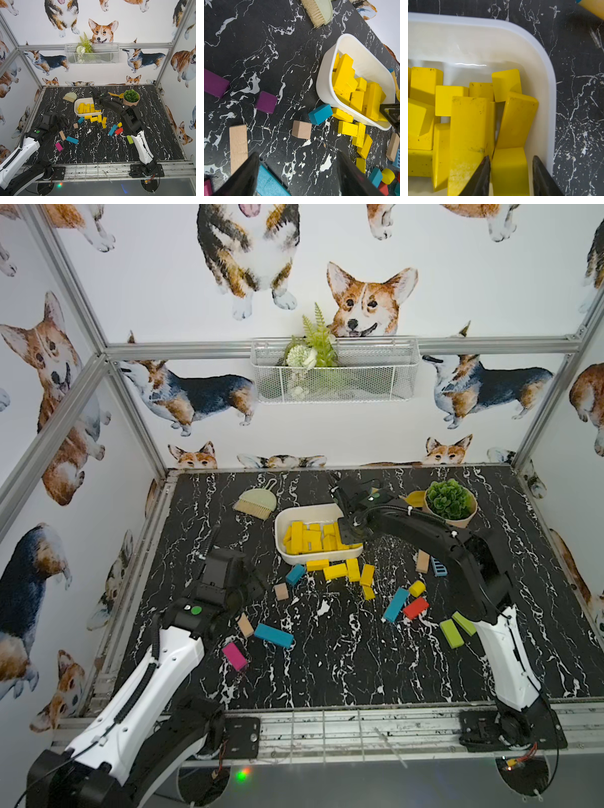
Which way is the short yellow block at (x=509, y=171) from the hand, and how far along each of the hand's axes, in centimetres? Format: JSON Count left and up and forward as positive. Answer: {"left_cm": 0.2, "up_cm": 0.0, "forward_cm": -0.7}
